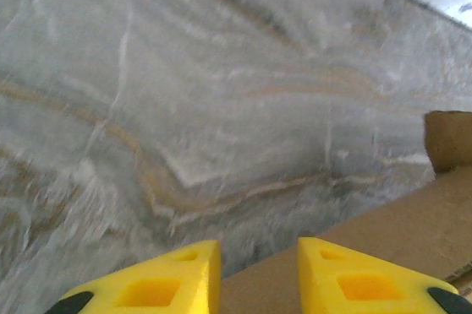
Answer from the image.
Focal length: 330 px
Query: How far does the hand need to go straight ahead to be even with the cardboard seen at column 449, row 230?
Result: 2.4 centimeters
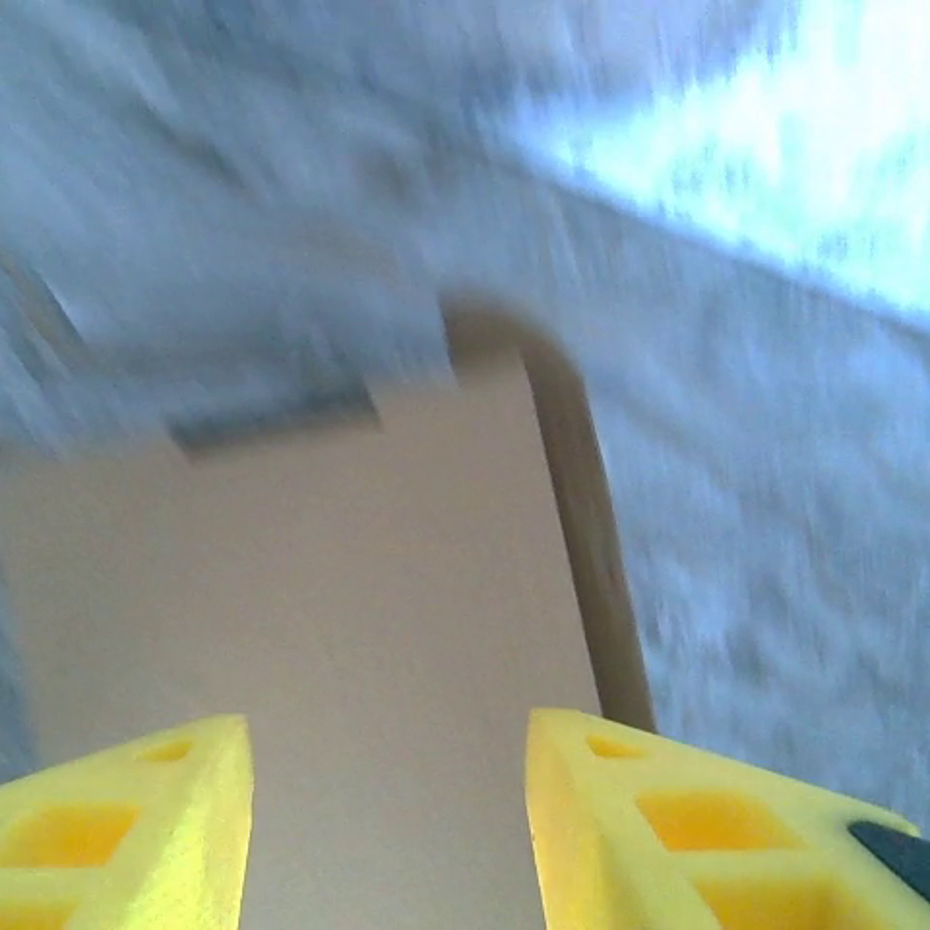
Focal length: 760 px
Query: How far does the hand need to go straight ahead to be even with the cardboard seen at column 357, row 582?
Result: 13.2 centimeters
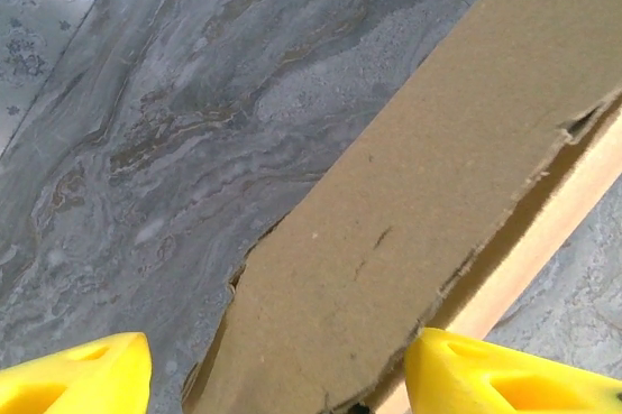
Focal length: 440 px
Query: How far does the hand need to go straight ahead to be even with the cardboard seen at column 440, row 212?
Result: 1.3 centimeters
